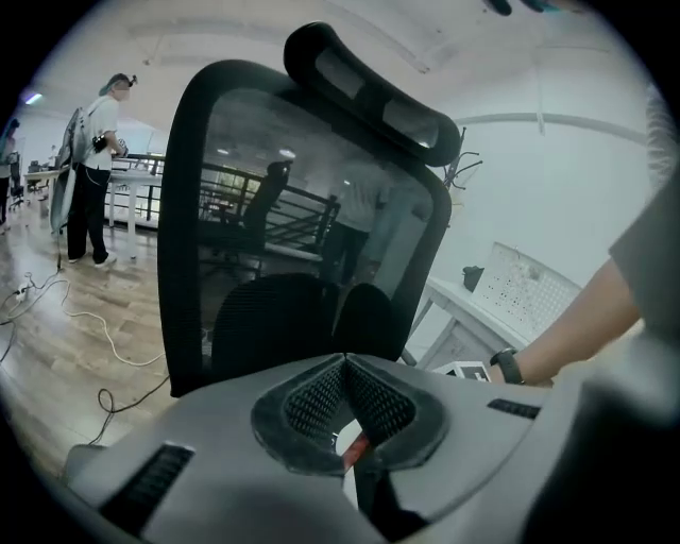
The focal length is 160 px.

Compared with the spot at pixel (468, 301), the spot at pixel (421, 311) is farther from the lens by 6.9 inches.
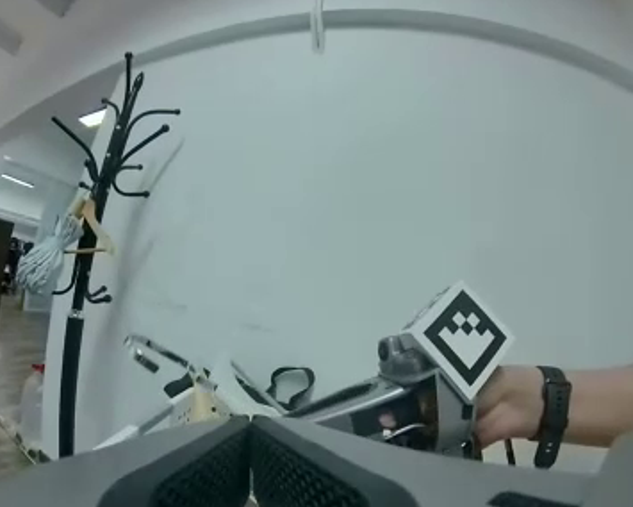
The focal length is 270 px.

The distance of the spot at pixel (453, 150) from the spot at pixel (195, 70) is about 36.1 inches.
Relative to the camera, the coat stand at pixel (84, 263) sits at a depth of 20.5 inches.
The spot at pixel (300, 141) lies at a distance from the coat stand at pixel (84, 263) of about 26.0 inches.
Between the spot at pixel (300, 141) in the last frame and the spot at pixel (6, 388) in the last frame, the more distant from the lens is the spot at pixel (6, 388) in the last frame.
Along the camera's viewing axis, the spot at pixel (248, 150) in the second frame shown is 29.4 inches out.
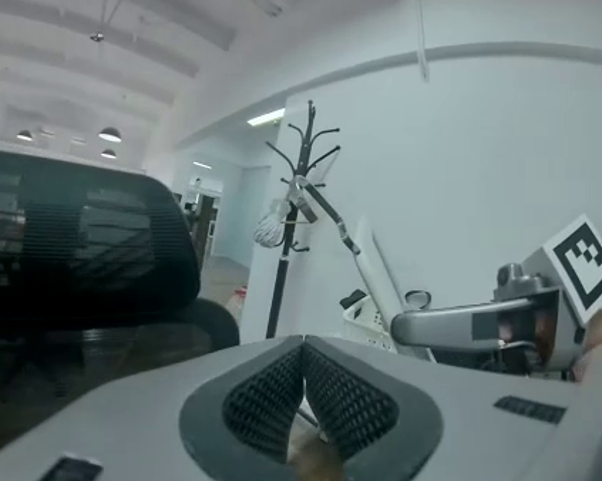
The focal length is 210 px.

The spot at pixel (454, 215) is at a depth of 28.2 inches.
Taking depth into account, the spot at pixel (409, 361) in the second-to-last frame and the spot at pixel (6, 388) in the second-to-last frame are 102.3 inches apart.
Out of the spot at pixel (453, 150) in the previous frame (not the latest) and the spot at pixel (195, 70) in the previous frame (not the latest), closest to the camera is the spot at pixel (453, 150) in the previous frame (not the latest).
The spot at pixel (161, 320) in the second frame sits 27.3 inches from the camera.
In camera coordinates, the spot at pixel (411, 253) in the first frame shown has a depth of 13.2 inches.
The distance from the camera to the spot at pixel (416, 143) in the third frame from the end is 9.7 inches.
